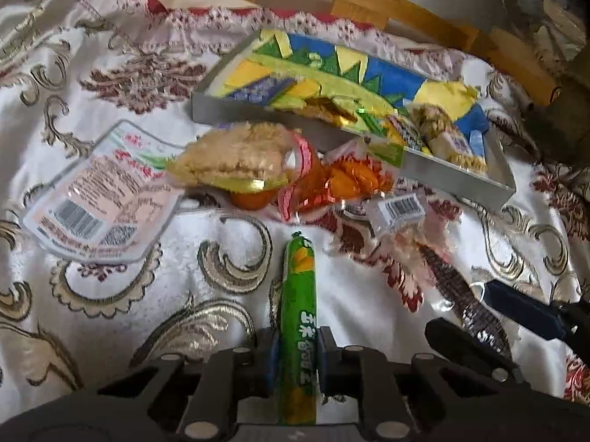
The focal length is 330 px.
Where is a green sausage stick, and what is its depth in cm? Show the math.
Position in the image: (298, 303)
Edge pixels: (280, 328), (316, 328)
Apparent span = 316 - 280 = 36 px
True span ≈ 1.6 cm
Distance from the camera = focal length × true span / apparent span = 330 × 1.6 / 36 = 14.7 cm
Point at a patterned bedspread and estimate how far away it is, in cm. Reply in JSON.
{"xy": [74, 295], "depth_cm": 12.5}
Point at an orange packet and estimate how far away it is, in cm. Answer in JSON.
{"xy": [348, 178], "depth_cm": 24.4}
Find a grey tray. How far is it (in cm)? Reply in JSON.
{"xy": [448, 169], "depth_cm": 28.7}
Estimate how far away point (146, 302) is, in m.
0.137
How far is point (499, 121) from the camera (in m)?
0.401
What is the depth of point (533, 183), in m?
0.350
